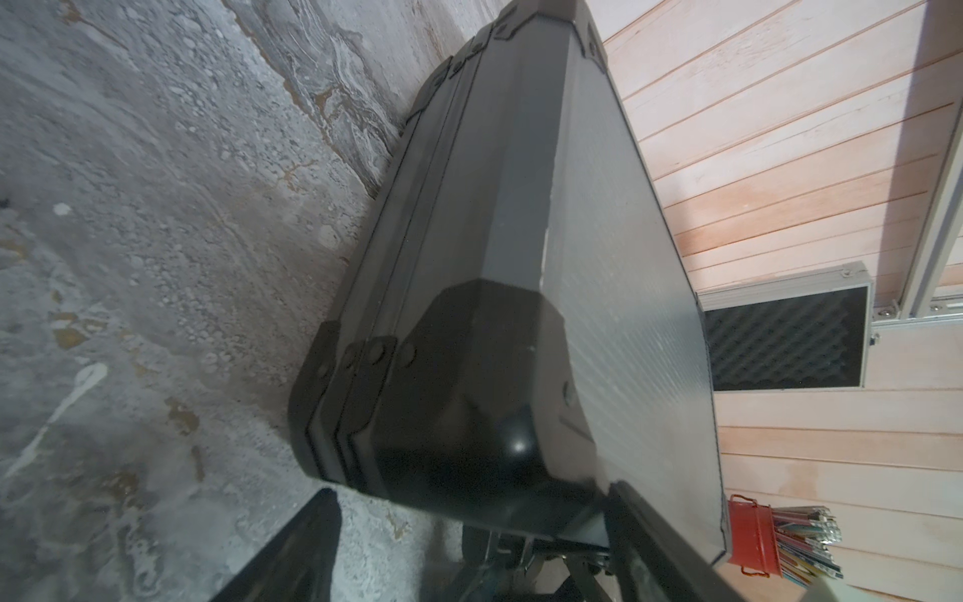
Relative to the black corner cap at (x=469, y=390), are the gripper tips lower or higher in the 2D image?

Lower

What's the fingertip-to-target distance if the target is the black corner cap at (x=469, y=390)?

Approximately 1.6in

